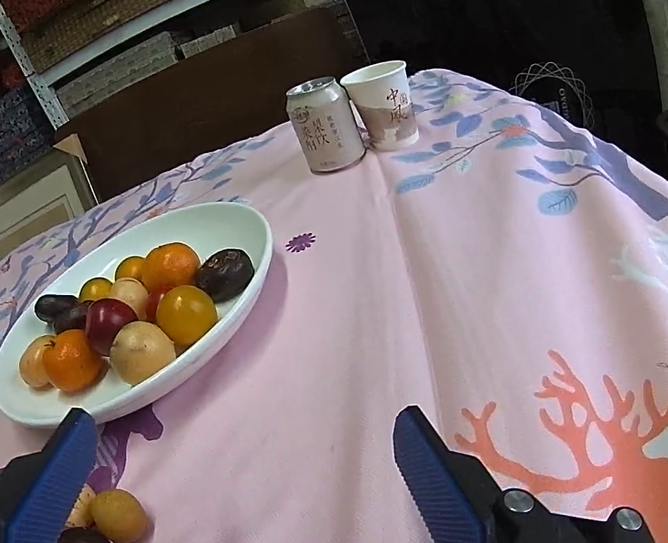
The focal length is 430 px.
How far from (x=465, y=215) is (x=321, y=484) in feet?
0.67

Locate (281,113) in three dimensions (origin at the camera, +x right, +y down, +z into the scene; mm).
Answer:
(-130, -436, 1132)

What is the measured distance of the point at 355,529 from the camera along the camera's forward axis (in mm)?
151

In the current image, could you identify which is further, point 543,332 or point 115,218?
point 115,218

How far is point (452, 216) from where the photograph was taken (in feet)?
1.00

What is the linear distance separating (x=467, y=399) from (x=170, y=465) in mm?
155

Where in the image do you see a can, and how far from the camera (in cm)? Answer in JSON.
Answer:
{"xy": [326, 127], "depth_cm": 41.9}

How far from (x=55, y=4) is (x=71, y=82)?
0.934 feet

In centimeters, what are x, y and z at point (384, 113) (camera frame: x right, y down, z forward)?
(5.6, -16.0, 42.3)

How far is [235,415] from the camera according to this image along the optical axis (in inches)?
8.78

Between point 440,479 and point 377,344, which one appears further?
point 377,344

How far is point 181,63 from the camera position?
104.4 cm

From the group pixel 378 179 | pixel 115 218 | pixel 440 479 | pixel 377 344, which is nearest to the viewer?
pixel 440 479

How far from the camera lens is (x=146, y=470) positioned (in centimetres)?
20.3

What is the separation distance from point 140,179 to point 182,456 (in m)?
1.12

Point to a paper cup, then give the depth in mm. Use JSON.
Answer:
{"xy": [386, 105], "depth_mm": 417}

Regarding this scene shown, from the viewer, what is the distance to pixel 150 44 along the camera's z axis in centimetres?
104.7

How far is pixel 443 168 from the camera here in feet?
1.21

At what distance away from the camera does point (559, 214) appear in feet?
0.87
